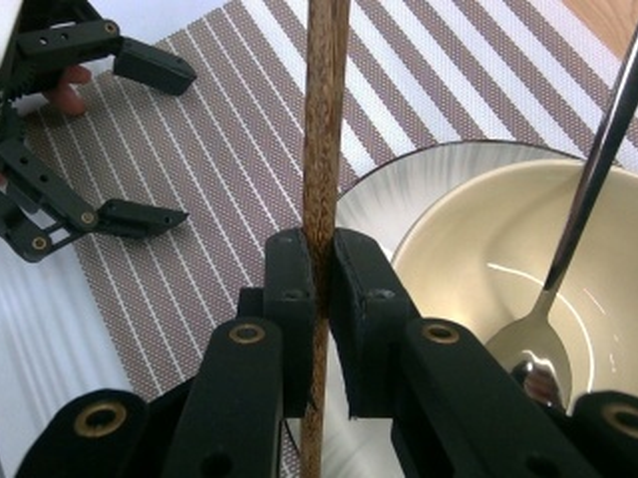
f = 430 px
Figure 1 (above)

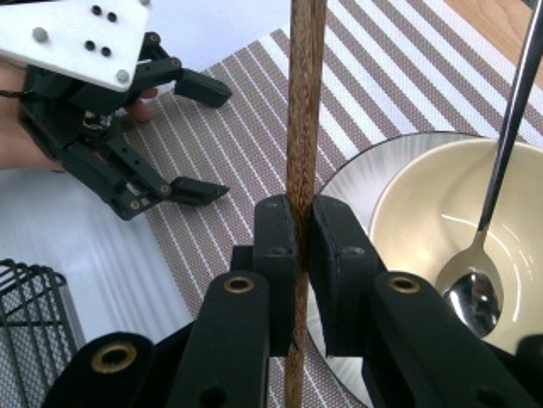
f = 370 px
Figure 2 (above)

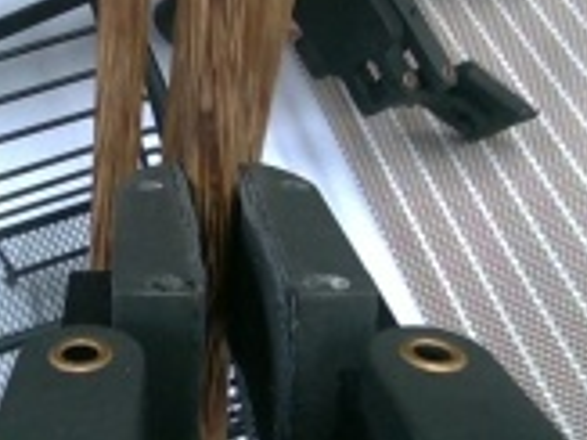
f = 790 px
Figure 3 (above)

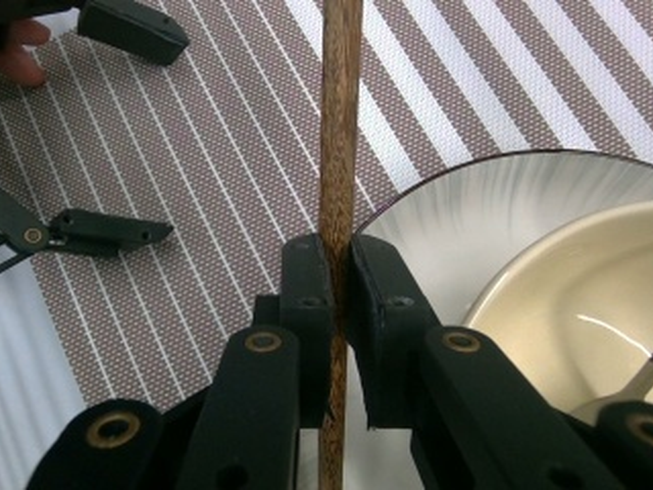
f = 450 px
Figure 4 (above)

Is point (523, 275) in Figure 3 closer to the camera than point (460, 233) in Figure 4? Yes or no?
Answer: No.
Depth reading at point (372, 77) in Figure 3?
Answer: 27.0cm.
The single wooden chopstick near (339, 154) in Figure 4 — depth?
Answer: 8.9cm.
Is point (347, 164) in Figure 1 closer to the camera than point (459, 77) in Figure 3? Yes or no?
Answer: Yes.
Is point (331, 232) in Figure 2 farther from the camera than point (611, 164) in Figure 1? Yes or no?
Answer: No.
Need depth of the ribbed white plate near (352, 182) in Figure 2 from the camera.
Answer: 24.6cm.
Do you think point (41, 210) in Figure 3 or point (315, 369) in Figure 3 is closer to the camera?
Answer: Point (315, 369) in Figure 3.
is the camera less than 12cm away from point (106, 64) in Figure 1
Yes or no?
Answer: No.
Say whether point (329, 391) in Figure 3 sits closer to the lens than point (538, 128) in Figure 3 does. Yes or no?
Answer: Yes.
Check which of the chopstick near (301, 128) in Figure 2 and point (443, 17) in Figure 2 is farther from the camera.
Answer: Point (443, 17) in Figure 2.
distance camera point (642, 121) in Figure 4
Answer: 18.6cm.
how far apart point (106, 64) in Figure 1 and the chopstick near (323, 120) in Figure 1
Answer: 22.7cm.
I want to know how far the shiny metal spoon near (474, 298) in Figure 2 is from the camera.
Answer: 19.1cm.
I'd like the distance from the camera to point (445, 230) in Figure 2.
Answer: 23.1cm.
